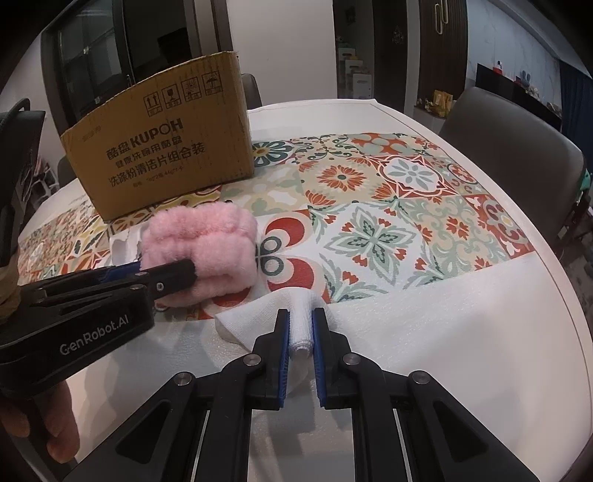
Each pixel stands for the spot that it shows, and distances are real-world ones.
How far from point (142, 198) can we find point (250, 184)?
0.469 feet

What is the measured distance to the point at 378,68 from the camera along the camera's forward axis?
89.67 inches

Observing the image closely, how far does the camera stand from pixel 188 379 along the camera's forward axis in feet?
0.21

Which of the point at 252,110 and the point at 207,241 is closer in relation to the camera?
the point at 207,241

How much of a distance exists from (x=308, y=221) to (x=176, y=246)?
11.1 centimetres

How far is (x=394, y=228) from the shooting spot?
18.5cm

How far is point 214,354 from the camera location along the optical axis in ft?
0.42

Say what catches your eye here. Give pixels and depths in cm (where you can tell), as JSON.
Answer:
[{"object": "white folded cloth", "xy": [259, 314], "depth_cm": 12.7}, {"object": "round white table", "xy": [481, 352], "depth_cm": 10.7}, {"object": "grey chair", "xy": [519, 163]}]

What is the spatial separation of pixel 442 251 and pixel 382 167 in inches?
5.50

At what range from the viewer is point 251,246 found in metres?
0.15

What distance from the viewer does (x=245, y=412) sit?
0.06 metres

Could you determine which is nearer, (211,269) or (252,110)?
(211,269)

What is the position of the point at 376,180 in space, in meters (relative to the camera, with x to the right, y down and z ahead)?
(0.085, -0.083, 0.235)

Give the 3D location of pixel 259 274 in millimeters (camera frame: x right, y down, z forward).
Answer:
(-29, 14, 164)

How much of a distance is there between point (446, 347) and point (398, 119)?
1.534ft

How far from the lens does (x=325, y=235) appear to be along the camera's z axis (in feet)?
0.61

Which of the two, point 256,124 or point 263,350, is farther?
point 256,124

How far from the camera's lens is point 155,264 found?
126 millimetres
